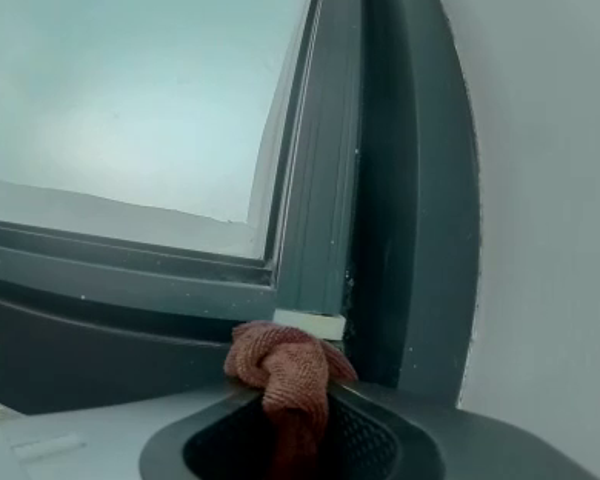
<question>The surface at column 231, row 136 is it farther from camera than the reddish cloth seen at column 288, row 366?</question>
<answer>Yes.</answer>
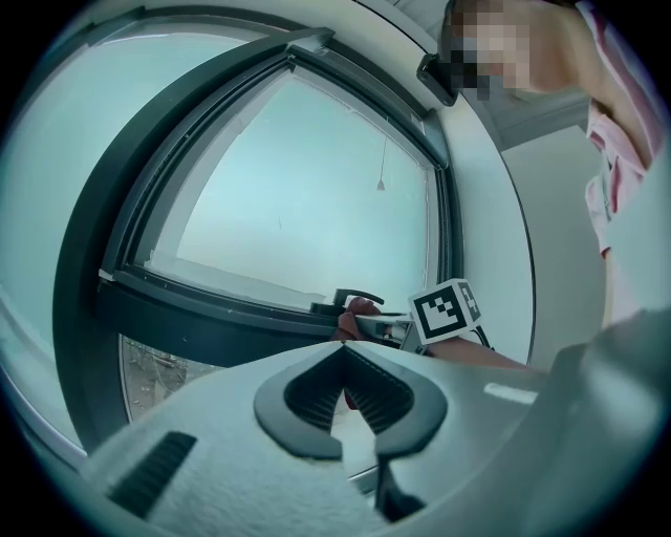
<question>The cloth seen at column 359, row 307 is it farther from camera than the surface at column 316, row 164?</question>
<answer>No.</answer>
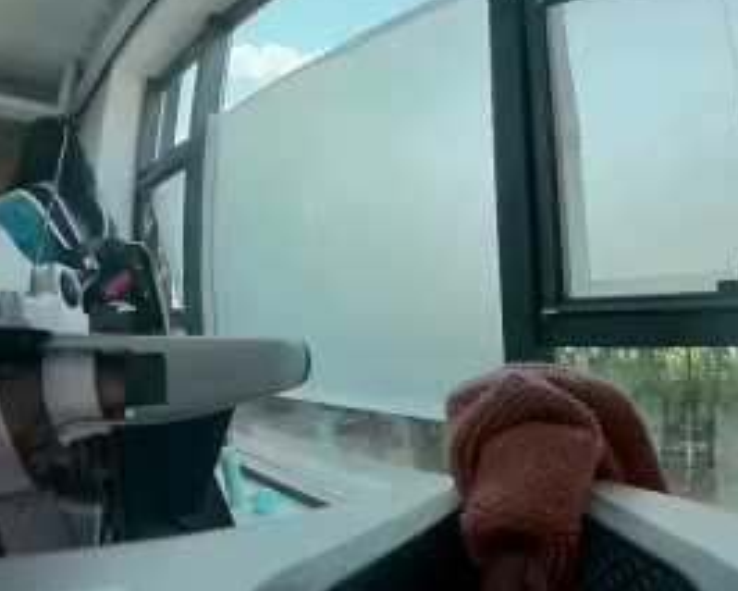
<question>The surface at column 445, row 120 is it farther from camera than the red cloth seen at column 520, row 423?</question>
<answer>Yes.</answer>
